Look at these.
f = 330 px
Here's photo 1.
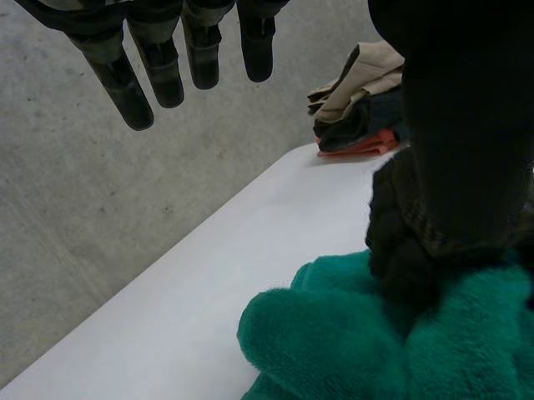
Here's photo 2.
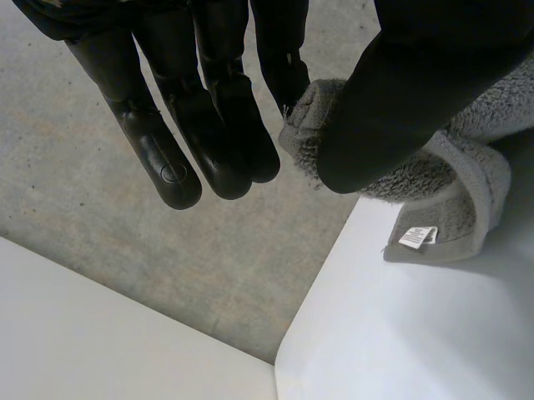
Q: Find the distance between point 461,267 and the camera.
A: 11 in
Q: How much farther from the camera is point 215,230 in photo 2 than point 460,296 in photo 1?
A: 20 in
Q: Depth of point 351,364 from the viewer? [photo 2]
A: 15 in
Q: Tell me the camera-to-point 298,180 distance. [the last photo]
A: 25 in
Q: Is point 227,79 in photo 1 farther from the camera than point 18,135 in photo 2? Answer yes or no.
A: Yes
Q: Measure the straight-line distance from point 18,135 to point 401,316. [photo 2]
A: 28 in
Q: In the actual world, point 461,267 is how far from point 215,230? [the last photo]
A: 17 in
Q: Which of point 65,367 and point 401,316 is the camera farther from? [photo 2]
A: Point 65,367
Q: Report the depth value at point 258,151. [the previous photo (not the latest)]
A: 36 in
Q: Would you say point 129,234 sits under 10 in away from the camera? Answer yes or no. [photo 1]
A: No
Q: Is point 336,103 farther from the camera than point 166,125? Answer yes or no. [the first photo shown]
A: No
